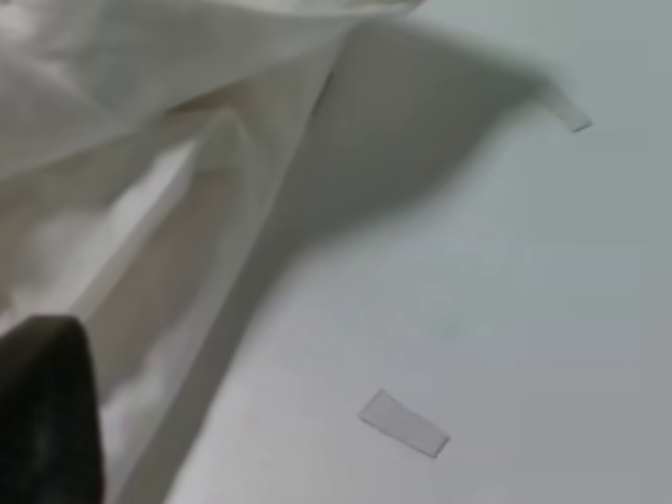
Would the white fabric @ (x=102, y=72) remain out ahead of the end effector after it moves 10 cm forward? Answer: yes
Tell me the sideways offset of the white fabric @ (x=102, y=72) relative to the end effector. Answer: About 12.8 cm left, I think.
